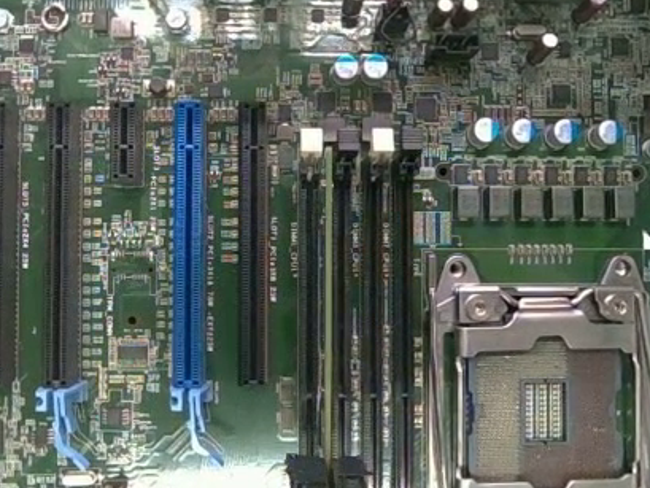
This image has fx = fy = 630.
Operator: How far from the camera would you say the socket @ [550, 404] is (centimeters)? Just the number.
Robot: 20.8
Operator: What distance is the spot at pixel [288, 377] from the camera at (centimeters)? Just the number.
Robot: 20.5
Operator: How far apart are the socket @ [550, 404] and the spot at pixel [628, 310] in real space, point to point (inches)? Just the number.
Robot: 1.6
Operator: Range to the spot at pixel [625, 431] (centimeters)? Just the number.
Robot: 21.0
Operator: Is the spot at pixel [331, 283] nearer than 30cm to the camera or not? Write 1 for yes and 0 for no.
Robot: 1
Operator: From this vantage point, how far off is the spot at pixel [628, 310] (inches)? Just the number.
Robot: 8.2
